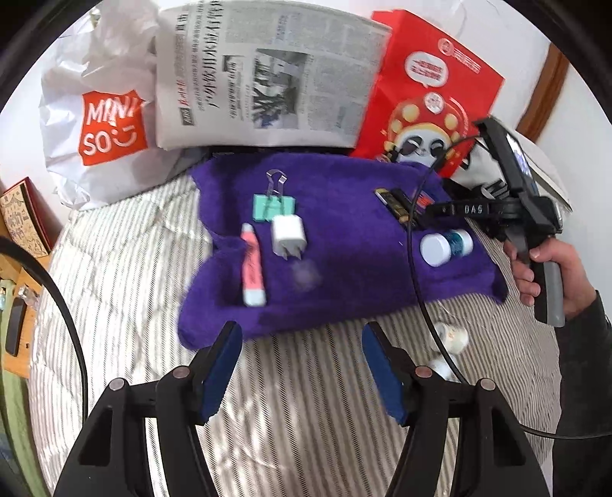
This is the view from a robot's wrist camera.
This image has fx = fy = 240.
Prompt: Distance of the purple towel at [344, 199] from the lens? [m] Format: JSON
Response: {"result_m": 0.289}

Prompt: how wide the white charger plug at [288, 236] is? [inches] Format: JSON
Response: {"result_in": 1.2}

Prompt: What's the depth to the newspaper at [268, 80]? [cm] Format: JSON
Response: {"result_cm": 20.3}

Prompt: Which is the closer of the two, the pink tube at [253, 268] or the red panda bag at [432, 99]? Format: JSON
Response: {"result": "pink tube"}

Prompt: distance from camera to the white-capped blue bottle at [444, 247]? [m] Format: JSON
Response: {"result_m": 0.228}

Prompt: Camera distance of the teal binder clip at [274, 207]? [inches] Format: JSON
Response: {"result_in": 9.4}

